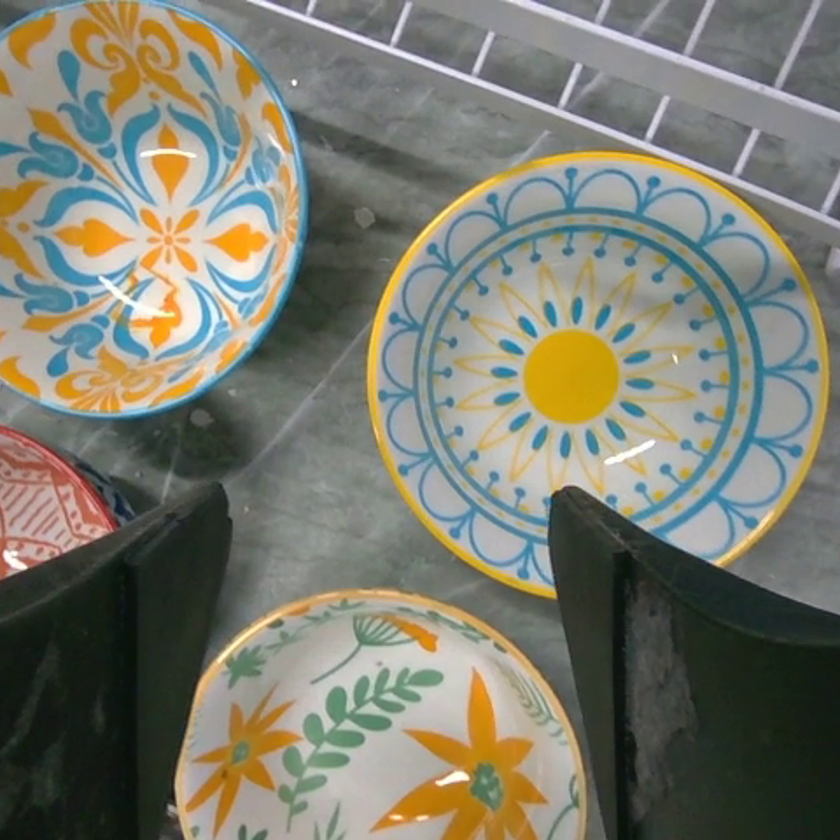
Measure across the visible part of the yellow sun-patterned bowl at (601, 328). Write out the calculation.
Real size ≈ 12.2 cm
Edges: (369, 410), (820, 327)
Apparent size = √((820 − 369)² + (410 − 327)²) = 459 px
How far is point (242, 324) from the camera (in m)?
0.209
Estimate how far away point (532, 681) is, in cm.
19.3
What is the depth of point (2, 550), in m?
0.255
